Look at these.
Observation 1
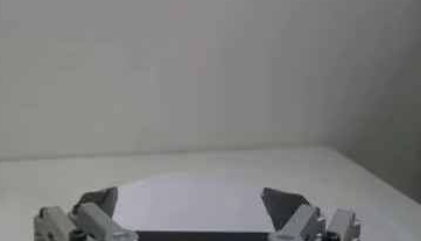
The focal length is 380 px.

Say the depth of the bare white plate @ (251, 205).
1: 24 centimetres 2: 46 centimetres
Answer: 2
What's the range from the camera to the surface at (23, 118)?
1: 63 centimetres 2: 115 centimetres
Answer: 1
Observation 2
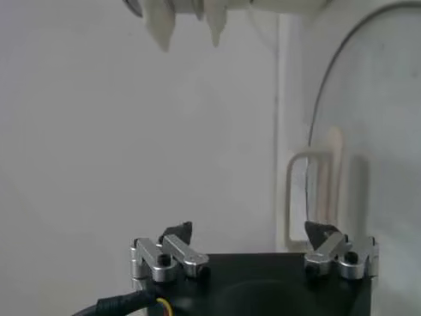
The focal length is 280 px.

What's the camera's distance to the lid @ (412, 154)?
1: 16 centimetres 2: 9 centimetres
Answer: 1
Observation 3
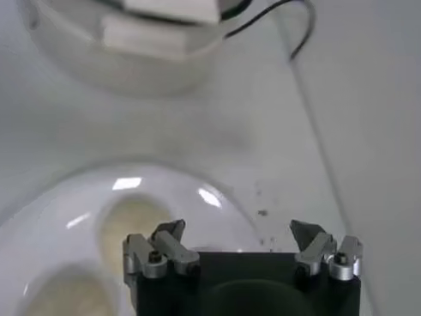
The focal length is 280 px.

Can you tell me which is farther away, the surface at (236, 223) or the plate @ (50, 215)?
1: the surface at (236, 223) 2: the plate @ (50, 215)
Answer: 1
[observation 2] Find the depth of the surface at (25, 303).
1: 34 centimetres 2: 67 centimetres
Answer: 2
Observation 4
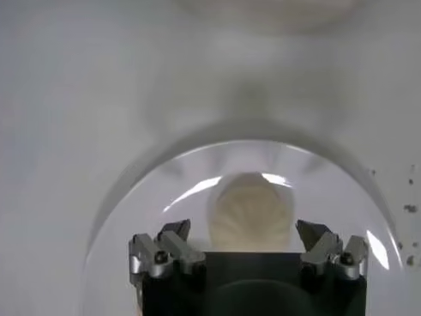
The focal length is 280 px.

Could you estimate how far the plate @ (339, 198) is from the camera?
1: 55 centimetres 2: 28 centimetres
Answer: 2
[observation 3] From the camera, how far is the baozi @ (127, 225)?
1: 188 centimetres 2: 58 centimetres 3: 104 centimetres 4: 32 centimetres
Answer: 4
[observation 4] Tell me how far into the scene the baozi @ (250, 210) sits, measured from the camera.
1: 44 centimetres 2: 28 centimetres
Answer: 2
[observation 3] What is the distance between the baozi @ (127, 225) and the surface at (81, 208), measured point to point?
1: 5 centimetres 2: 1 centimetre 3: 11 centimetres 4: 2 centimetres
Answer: 1
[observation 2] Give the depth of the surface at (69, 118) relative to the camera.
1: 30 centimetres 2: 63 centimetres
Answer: 2
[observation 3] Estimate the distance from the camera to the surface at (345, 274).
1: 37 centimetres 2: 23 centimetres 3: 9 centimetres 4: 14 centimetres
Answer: 4
